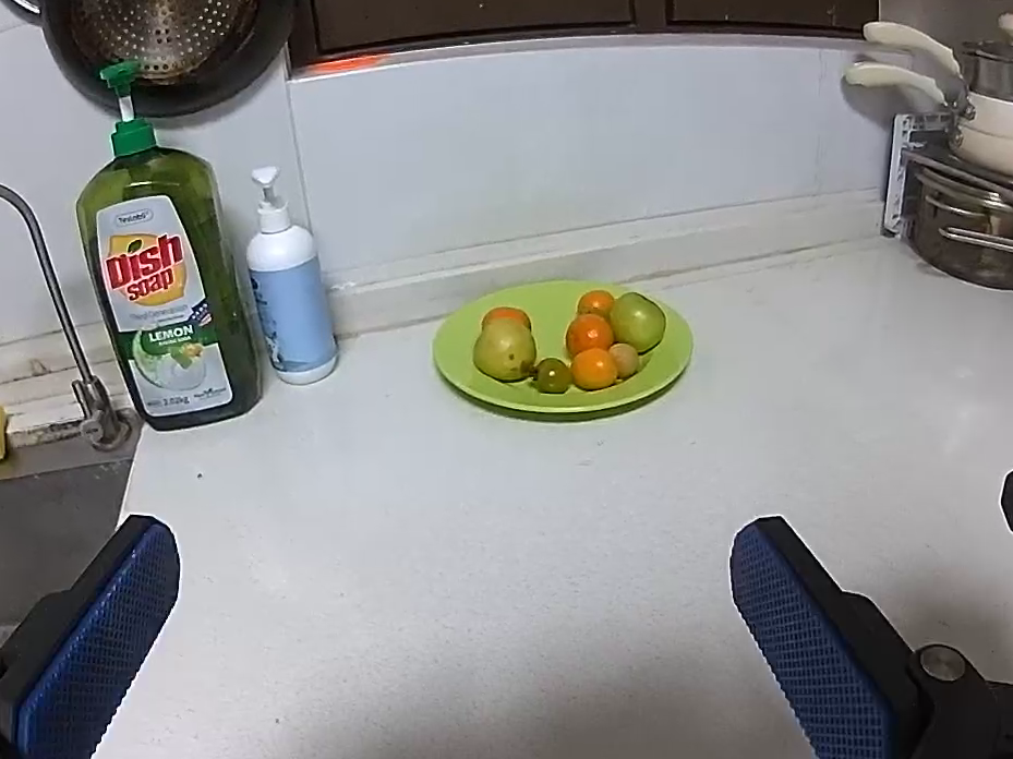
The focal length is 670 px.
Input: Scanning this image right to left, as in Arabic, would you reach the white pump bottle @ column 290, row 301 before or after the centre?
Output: after
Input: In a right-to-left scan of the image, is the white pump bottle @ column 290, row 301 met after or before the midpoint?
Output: after
